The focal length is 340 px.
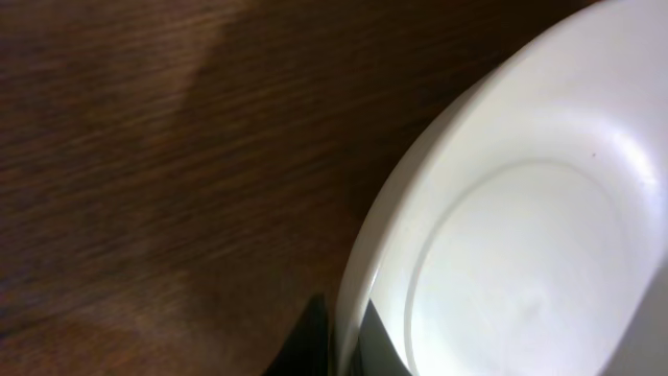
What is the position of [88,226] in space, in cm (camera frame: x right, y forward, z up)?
(-7.0, 9.6, -1.1)

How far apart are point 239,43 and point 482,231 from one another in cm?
9.9

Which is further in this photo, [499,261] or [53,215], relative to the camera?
[499,261]

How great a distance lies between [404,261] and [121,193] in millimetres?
88

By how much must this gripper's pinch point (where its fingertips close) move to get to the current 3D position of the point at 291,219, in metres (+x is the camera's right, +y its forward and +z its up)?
(-0.013, 0.018, 0.024)

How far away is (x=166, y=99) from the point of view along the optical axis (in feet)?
0.324

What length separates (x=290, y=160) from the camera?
0.362ft

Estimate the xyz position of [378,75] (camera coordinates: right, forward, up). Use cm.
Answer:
(1.6, 11.6, 3.8)

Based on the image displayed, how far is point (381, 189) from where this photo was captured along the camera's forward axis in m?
0.112

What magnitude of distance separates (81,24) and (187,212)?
59 mm

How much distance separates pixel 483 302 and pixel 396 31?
0.099m

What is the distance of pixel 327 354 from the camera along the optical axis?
0.210 feet

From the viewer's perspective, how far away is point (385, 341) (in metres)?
0.067

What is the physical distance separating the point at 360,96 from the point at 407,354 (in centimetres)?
8.8

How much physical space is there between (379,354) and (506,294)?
8.0 centimetres

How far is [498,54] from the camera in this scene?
0.128m

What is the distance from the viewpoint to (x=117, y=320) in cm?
10.1

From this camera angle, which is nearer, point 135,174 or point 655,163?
point 135,174

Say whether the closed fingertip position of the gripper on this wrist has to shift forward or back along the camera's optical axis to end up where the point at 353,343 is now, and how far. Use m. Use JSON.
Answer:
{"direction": "back", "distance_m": 0.028}

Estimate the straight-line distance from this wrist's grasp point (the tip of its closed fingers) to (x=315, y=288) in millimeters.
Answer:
23

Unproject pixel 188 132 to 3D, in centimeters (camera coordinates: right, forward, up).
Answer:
(-4.3, 10.1, 1.6)

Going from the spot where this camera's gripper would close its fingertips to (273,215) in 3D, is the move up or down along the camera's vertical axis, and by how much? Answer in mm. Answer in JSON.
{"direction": "up", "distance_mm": 25}

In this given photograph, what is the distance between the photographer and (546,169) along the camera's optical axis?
0.383 feet

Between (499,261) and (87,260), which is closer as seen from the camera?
(87,260)

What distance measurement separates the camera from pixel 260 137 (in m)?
0.107
